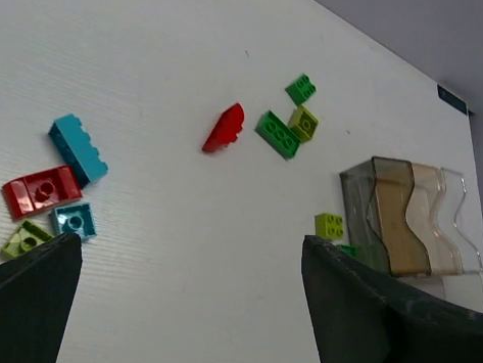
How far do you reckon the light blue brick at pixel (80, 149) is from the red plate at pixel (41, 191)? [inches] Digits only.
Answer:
2.0
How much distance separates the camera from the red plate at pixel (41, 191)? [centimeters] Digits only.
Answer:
34.5
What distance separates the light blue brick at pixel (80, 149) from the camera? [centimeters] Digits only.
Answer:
36.1
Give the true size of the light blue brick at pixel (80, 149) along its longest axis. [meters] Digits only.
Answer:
0.065
